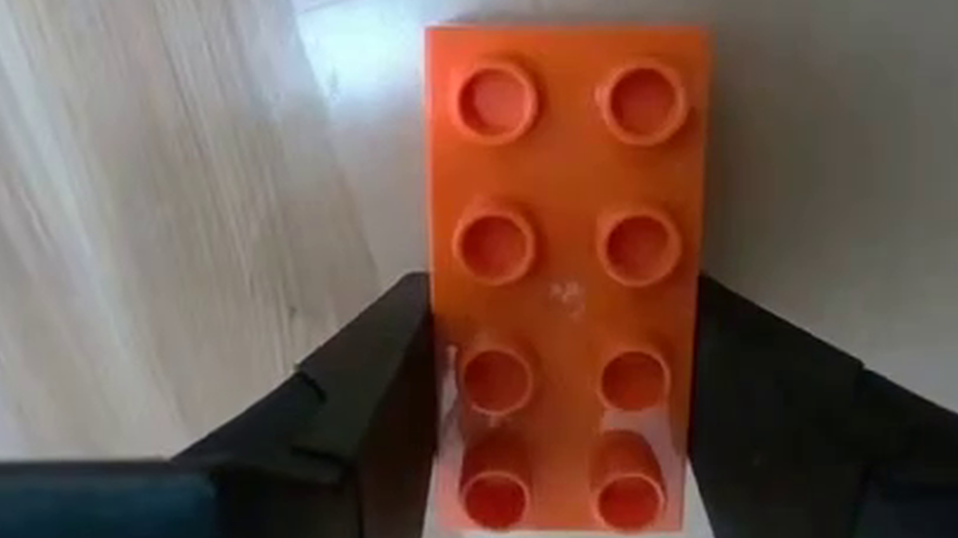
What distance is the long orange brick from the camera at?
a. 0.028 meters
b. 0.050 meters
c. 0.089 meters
c.
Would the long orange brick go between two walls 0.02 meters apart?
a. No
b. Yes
a.
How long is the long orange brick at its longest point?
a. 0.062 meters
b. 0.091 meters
a.
